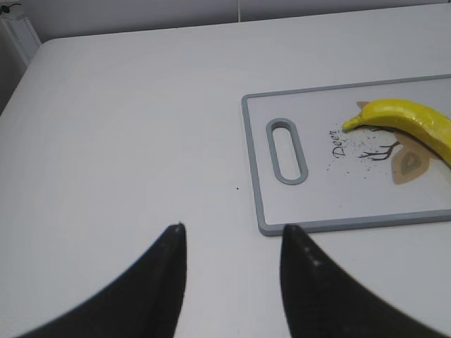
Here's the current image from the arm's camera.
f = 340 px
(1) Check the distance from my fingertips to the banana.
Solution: 38.2 cm
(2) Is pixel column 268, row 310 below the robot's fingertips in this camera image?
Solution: yes
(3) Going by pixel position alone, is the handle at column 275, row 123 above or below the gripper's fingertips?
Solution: above
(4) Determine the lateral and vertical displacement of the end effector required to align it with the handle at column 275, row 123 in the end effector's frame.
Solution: 6.2 cm right and 4.8 cm down
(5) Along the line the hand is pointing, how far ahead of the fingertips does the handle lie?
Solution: 36.2 cm
